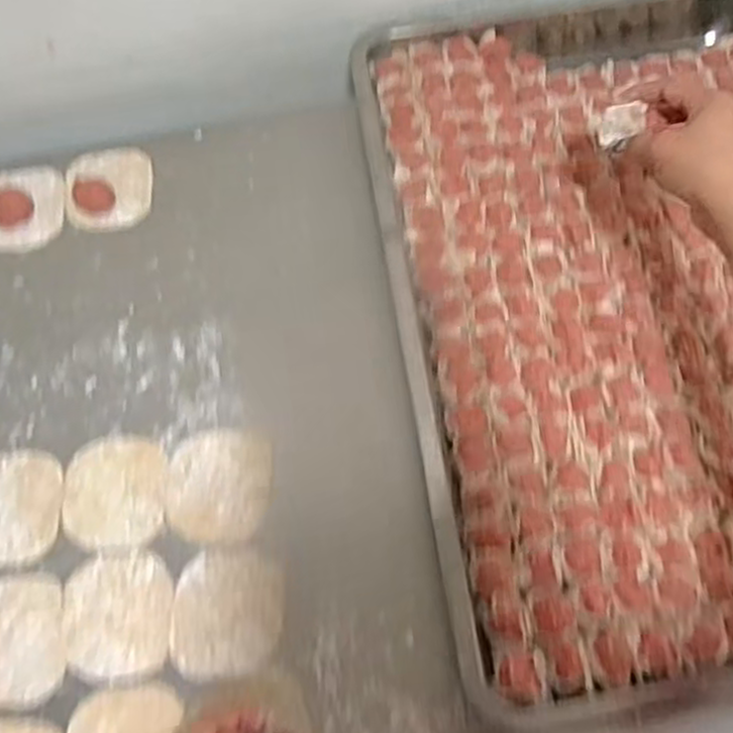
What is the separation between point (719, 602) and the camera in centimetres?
51.7

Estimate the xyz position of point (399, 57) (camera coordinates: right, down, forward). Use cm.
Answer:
(3.1, -28.9, 71.6)

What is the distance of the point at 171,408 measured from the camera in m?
0.63

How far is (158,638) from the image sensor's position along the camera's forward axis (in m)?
0.56

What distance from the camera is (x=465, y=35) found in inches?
28.23

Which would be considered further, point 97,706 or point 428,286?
point 428,286

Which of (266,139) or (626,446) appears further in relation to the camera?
(266,139)

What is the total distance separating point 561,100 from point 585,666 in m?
0.47

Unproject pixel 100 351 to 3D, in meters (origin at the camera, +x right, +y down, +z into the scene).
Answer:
(-0.216, -0.014, 0.654)

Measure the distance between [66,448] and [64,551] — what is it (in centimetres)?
7.9

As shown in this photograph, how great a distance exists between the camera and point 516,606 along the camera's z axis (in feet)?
1.71

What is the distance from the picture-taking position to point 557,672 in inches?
20.01

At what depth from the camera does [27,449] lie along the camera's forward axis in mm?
626

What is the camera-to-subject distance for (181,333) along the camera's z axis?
654 mm

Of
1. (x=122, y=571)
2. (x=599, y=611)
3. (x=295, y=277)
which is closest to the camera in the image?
(x=599, y=611)

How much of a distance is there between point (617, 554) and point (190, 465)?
12.51 inches

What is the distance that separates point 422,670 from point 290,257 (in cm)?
33.9

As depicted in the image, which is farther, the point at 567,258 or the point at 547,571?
the point at 567,258

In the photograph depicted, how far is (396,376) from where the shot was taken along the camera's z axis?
61.5 cm

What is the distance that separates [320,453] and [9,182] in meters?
0.39

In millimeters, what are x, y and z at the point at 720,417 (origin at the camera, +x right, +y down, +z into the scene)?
(260, 37, 567)

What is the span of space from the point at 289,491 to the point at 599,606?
0.23m

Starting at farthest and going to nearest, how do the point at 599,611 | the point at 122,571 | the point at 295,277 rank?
the point at 295,277 → the point at 122,571 → the point at 599,611
